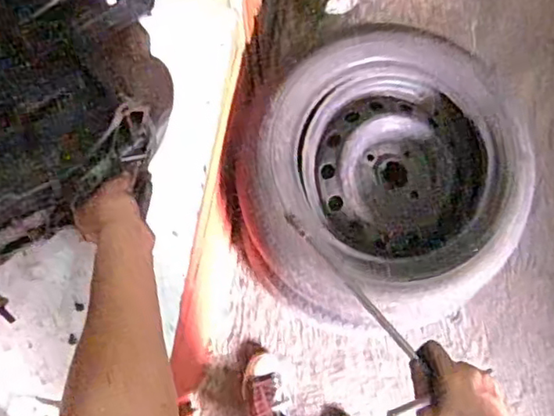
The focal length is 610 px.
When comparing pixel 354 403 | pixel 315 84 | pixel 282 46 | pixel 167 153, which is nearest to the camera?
pixel 167 153

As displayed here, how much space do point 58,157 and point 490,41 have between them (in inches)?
54.47

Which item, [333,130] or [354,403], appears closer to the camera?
[333,130]

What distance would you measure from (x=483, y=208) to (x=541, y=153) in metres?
0.603

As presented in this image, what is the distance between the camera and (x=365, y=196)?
3.681 feet

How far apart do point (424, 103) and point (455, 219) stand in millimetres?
222

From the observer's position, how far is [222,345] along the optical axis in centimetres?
146.5

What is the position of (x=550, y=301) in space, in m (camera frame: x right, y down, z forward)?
(0.702, 0.239, 1.522)

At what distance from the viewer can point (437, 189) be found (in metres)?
1.127

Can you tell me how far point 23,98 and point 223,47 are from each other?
372 mm

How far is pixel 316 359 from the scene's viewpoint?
4.840 ft

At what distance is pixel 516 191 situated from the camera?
1.081 meters

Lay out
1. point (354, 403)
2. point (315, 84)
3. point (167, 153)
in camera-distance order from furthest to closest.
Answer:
1. point (354, 403)
2. point (315, 84)
3. point (167, 153)

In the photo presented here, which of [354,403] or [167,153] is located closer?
[167,153]

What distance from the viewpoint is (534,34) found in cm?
169.2

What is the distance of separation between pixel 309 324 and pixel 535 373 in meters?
0.584

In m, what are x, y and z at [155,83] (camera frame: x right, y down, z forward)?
(-0.162, -0.165, 0.838)

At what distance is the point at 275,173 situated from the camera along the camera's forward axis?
1.032m

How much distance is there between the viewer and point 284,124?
1.049 metres

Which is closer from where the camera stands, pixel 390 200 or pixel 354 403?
pixel 390 200

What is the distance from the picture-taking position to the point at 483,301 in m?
1.480

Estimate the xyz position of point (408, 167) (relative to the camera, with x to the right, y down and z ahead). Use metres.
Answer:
(0.245, -0.074, 1.131)

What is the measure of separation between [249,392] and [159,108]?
2.737 ft
